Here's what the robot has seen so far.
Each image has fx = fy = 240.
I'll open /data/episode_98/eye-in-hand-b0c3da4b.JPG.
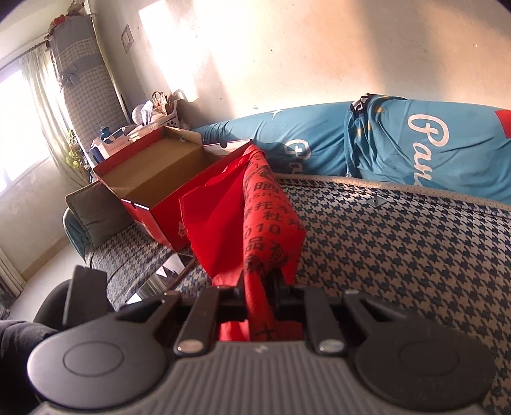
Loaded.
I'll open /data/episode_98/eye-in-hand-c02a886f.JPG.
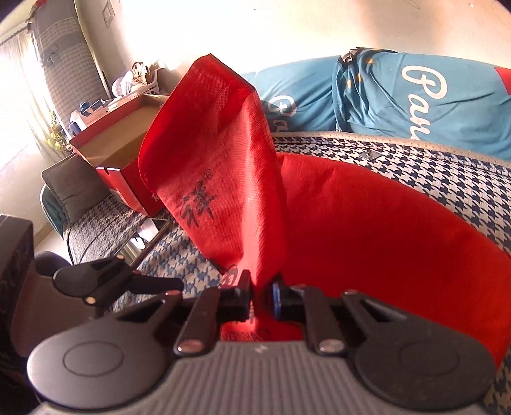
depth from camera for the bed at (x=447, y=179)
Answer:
25.7 centimeters
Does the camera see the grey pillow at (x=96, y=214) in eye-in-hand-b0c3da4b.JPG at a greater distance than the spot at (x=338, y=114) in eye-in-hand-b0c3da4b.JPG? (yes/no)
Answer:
yes
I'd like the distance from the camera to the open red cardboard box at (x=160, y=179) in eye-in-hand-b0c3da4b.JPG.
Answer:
66.7 centimeters
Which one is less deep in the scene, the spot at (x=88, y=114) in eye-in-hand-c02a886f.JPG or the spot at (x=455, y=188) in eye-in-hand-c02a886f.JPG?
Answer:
the spot at (x=455, y=188) in eye-in-hand-c02a886f.JPG
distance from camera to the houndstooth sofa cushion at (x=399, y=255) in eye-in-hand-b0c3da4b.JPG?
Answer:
29.4 centimeters
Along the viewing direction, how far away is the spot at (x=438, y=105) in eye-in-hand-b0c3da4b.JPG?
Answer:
31.1 centimeters
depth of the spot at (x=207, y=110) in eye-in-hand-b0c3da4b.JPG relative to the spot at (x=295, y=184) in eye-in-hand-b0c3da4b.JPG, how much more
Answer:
30.3 centimeters
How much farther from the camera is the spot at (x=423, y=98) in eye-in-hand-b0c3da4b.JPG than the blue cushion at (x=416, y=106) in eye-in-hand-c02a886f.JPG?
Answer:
5.2 centimeters
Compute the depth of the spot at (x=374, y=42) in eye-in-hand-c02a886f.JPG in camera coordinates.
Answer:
34.5 centimeters
